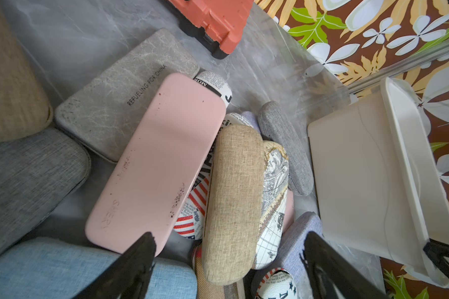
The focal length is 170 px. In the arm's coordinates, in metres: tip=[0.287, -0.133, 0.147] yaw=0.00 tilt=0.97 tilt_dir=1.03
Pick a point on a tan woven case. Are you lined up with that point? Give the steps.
Tan woven case: at (234, 201)
Spot straight below the gripper: (174, 227)
Gap right in the picture ~ 0.049 m
Gap up in the picture ~ 0.022 m
Picture right, in the arm's axes = (cos(yaw), sin(yaw)) = (cos(0.00), sin(0.00)) = (1.000, 0.000)
Picture up, in the arm's axes = (-sin(yaw), cos(yaw)) = (0.000, 1.000)
Move = gap right * picture right + gap up * picture up = 0.049 * (1.000, 0.000) + 0.022 * (0.000, 1.000) = (0.049, 0.022) m
Goal = tip + move = (0.287, -0.133) + (0.049, 0.022) = (0.336, -0.111) m
Distance to move = sqrt(0.049**2 + 0.022**2) = 0.054 m
Lined up (within 0.02 m)? 0.054 >= 0.02, so no
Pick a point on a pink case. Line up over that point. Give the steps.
Pink case: at (158, 158)
Spot straight below the gripper: (174, 227)
Gap right in the picture ~ -0.025 m
Gap up in the picture ~ 0.057 m
Picture right, in the arm's axes = (cos(yaw), sin(yaw)) = (cos(0.00), sin(0.00)) = (1.000, 0.000)
Picture up, in the arm's axes = (-sin(yaw), cos(yaw)) = (0.000, 1.000)
Move = gap right * picture right + gap up * picture up = -0.025 * (1.000, 0.000) + 0.057 * (0.000, 1.000) = (-0.025, 0.057) m
Goal = tip + move = (0.287, -0.133) + (-0.025, 0.057) = (0.262, -0.076) m
Distance to move = sqrt((-0.025)**2 + 0.057**2) = 0.062 m
Lined up before moving (within 0.02 m)? 0.062 >= 0.02, so no
